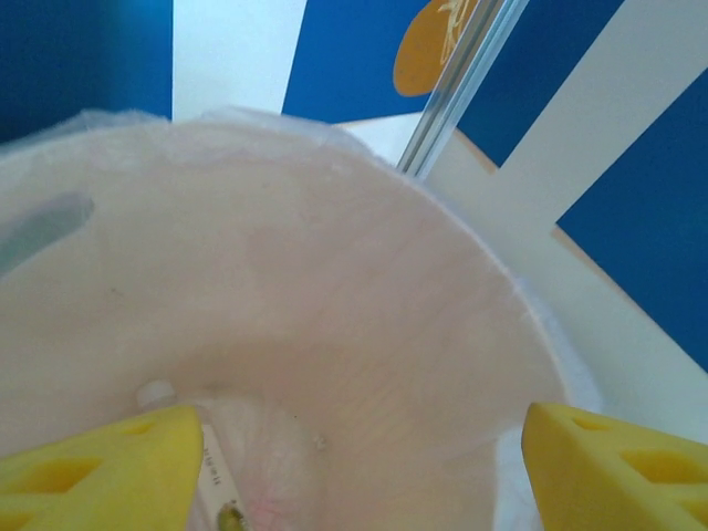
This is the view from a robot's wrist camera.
Along the camera's viewing axis, the spot at (600, 21) is 479 mm out.
As the crow flies, the spot at (303, 186) to the spot at (600, 21) is 438 mm.
Of the spot at (612, 357) and the spot at (426, 388), the one in front from the camera's view is the spot at (426, 388).
